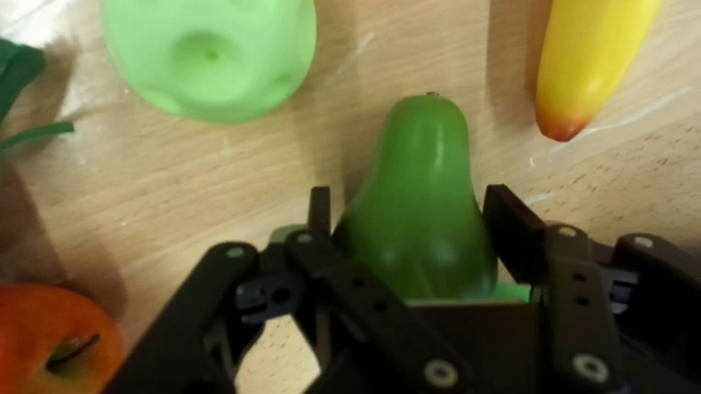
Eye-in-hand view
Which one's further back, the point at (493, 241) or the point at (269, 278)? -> point at (493, 241)
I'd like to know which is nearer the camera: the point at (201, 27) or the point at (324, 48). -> point at (201, 27)
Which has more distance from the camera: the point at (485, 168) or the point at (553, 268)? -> point at (485, 168)
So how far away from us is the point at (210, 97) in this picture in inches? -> 5.1
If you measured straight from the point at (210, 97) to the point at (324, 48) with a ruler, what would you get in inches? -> 2.1
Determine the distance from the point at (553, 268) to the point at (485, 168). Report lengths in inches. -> 3.7
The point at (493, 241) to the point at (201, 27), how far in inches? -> 4.6
